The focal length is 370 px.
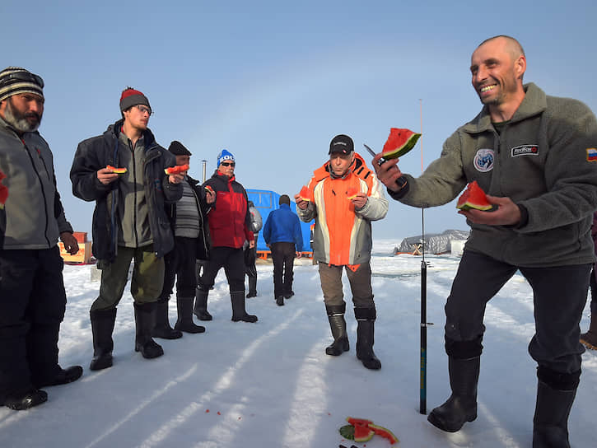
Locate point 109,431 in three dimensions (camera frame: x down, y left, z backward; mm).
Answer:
(1207, 1099, -2153)

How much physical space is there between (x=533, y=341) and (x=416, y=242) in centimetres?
2731

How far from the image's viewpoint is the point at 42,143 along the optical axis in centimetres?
302

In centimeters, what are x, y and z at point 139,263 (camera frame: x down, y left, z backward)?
(38, 154, -359)

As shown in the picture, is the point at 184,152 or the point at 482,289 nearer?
the point at 482,289

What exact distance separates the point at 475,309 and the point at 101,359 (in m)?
3.07

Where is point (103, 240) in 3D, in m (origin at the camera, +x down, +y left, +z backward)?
(0.14, 1.70, -3.23)

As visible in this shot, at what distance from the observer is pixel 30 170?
274 cm

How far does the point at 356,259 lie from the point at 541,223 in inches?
80.6

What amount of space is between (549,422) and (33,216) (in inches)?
139

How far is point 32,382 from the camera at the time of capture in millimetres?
2791

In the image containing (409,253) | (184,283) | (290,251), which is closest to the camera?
(184,283)

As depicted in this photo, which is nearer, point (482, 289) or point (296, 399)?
point (482, 289)

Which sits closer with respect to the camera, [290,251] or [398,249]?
[290,251]

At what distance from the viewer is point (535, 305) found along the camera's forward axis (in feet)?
6.72

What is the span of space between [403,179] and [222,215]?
367 cm

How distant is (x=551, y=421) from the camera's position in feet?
6.42

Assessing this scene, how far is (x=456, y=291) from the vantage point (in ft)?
7.43

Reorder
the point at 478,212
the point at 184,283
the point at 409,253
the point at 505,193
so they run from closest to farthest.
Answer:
the point at 478,212, the point at 505,193, the point at 184,283, the point at 409,253

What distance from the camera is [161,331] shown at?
4.38 meters

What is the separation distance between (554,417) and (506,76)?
184cm

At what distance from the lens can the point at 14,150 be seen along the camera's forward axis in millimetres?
2665

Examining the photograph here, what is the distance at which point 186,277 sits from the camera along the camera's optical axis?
15.7 feet
